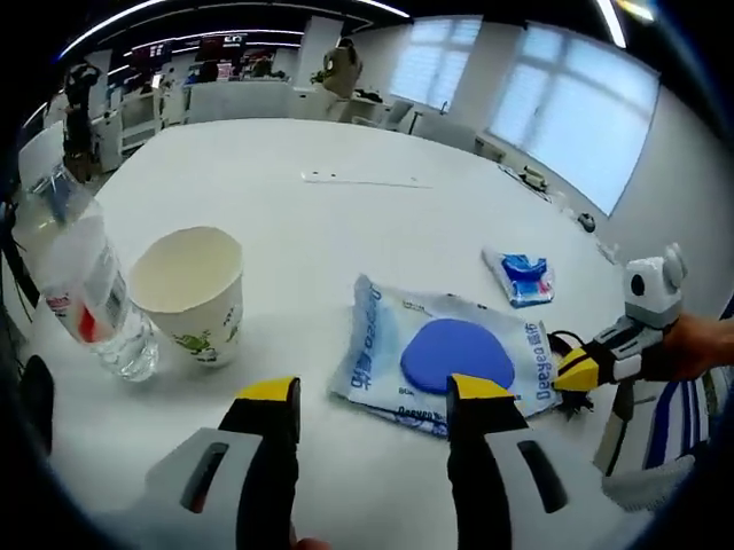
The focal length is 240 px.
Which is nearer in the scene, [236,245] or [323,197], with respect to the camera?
[236,245]

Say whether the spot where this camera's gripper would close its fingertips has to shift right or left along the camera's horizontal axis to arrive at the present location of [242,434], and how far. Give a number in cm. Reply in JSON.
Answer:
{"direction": "left", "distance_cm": 4.1}

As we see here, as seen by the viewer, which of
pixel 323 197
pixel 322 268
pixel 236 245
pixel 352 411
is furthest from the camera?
pixel 323 197

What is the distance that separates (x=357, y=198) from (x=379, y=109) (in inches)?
124.03

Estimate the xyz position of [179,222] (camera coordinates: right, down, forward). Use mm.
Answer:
(-244, -64, 228)

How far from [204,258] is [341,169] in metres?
0.40

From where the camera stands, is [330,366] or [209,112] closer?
[330,366]

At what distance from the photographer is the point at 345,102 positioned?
2.50 m

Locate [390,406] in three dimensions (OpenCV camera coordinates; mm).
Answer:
(12, 93, 153)

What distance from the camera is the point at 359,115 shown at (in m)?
2.70

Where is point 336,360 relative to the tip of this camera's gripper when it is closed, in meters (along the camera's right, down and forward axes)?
(-0.026, 0.015, 0.051)

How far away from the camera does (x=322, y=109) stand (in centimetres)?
244.0

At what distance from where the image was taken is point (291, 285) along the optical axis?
0.21 metres

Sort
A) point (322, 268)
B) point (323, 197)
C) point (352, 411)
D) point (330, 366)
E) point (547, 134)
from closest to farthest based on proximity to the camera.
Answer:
1. point (352, 411)
2. point (330, 366)
3. point (322, 268)
4. point (323, 197)
5. point (547, 134)

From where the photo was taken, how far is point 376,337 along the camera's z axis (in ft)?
0.62

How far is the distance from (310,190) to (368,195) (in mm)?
98

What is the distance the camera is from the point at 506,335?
0.21 metres

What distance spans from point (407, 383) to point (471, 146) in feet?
5.76

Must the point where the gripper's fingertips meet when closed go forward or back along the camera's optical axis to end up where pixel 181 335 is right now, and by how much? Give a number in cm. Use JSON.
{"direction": "back", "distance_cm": 2.8}

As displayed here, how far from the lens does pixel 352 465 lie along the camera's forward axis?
0.396 feet

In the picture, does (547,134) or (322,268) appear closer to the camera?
(322,268)

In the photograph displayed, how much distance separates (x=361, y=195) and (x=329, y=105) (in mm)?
2877

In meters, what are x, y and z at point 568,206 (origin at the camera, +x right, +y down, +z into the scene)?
(1.321, -0.455, 1.210)

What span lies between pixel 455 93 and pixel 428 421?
3516mm

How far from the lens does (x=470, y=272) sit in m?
0.31

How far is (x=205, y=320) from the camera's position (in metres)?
0.10

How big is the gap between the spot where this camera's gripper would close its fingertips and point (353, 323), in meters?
0.06
